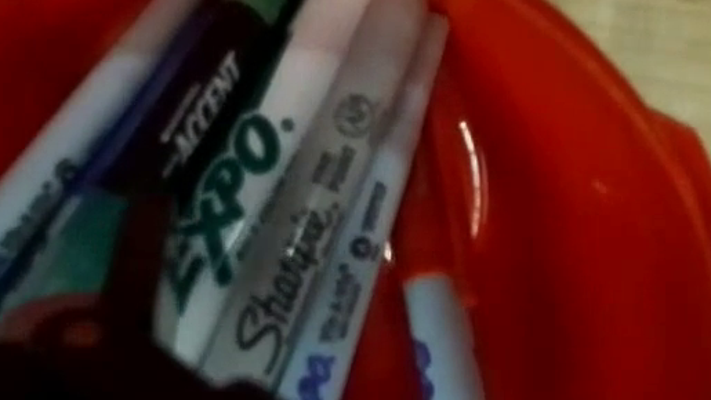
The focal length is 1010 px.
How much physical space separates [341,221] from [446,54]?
1.70 inches

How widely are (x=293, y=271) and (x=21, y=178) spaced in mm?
45

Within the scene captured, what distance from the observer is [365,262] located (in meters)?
0.163

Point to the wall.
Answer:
(668,280)

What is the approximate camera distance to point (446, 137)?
0.190 m

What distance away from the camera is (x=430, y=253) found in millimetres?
174

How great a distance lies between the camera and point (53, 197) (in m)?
0.155

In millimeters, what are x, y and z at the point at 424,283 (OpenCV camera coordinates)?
(11, 14, 171)

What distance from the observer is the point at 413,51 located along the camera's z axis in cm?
17.5

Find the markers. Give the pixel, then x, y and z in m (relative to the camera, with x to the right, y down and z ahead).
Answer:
[305,225], at (-0.008, 0.004, 0.159)

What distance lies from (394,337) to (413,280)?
0.038ft

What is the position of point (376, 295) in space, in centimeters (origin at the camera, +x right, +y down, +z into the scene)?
(0.3, 1.6, 17.7)

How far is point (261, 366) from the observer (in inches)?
6.07

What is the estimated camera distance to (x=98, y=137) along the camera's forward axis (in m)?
0.161

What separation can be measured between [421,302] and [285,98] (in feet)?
0.132

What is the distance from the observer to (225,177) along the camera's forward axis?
163 millimetres
